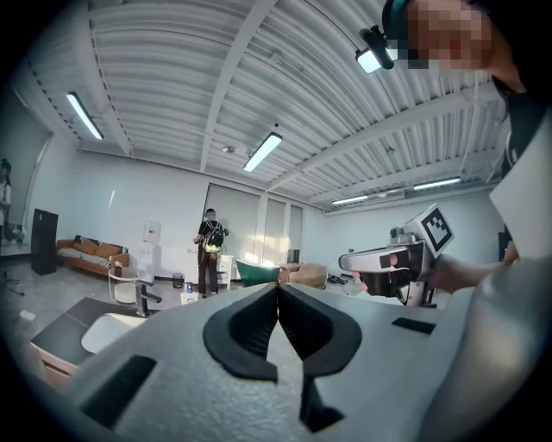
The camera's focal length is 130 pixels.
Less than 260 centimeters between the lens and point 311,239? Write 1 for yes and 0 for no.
0

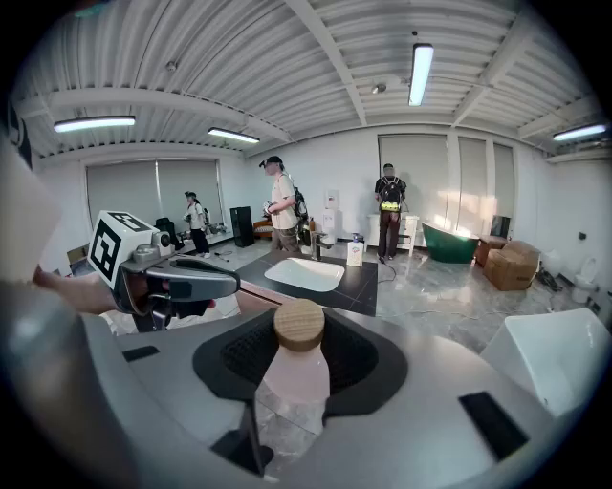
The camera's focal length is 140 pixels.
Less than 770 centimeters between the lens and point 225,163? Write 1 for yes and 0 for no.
1

